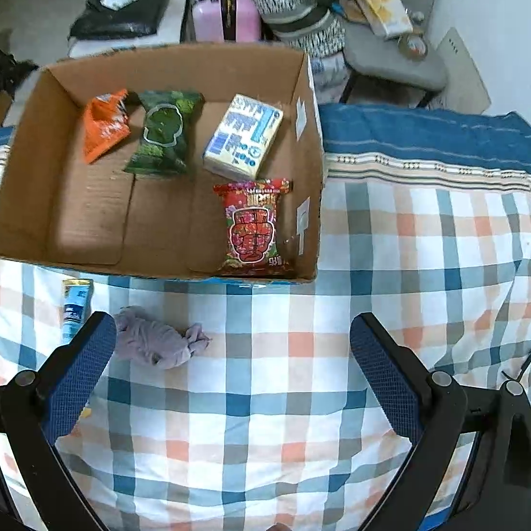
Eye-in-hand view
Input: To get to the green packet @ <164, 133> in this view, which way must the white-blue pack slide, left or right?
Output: left
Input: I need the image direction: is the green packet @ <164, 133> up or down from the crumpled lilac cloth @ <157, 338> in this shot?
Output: up
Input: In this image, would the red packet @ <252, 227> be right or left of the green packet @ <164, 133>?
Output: right
